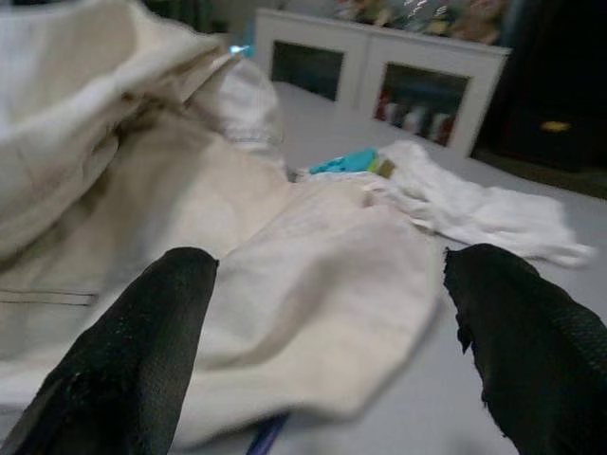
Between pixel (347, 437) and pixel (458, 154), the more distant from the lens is pixel (458, 154).
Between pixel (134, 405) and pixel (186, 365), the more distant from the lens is pixel (186, 365).
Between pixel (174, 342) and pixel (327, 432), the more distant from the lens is pixel (327, 432).
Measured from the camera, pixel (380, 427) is 22.1 centimetres away.
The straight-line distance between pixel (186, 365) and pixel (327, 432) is 15.9 centimetres.
